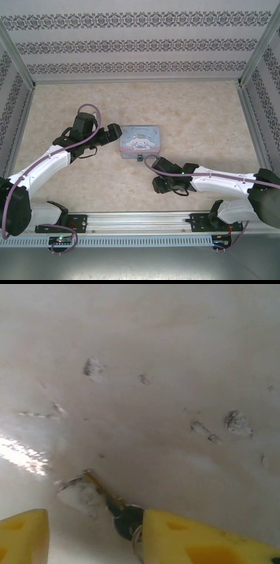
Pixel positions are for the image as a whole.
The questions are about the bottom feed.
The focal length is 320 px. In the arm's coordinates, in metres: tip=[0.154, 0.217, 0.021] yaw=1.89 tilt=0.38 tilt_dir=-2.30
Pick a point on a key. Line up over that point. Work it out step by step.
Key: pixel (115, 510)
Going straight down, the gripper lands at: (104, 503)
Offset right in the picture ≈ 0.003 m
Offset up in the picture ≈ -0.002 m
Picture right, in the arm's axes = (cos(yaw), sin(yaw)) = (cos(1.89), sin(1.89)) = (-0.314, 0.949)
Picture up, in the arm's axes = (-sin(yaw), cos(yaw)) = (-0.949, -0.314)
Move = offset right × picture right + offset up × picture up = 0.003 × (-0.314, 0.949) + (-0.002) × (-0.949, -0.314) = (0.001, 0.003) m
New position = tip + move = (0.154, 0.217) + (0.001, 0.003) = (0.155, 0.220) m
Distance to move = √(0.001² + 0.003²) = 0.003 m
Lined up before moving (within 0.02 m)? 0.003 < 0.02, so yes
